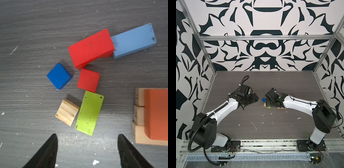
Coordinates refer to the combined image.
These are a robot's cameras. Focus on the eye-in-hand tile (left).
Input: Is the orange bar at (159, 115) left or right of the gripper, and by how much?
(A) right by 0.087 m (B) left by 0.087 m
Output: A
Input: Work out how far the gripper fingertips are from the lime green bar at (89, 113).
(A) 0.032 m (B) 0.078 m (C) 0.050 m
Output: C
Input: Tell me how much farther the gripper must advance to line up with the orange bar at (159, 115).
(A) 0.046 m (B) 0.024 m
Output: B
